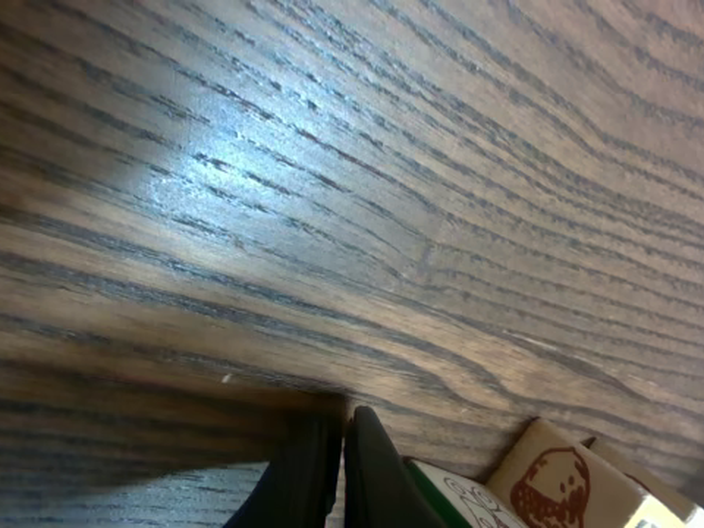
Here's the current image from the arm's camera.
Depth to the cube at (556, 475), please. 4.6 in, roughly.
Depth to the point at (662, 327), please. 5.7 in, roughly.
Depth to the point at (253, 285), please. 3.2 in, roughly.
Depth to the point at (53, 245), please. 2.6 in, roughly.
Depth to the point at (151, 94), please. 2.6 in, roughly.
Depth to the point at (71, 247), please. 2.6 in, roughly.
